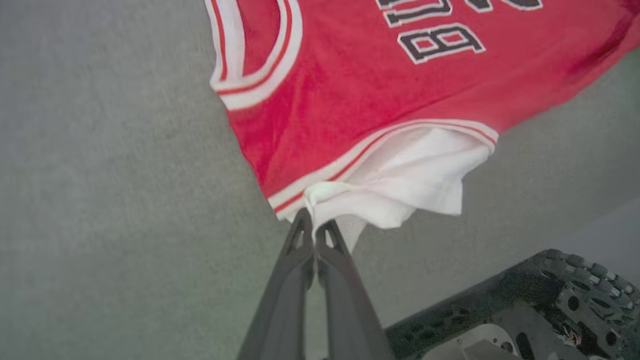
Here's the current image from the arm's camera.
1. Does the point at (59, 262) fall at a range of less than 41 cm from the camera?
yes
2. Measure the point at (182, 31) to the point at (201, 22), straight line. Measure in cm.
about 1.6 cm
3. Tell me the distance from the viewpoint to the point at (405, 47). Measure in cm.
about 19.0 cm
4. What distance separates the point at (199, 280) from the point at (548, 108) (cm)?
about 32.3 cm
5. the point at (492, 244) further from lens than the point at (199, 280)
yes
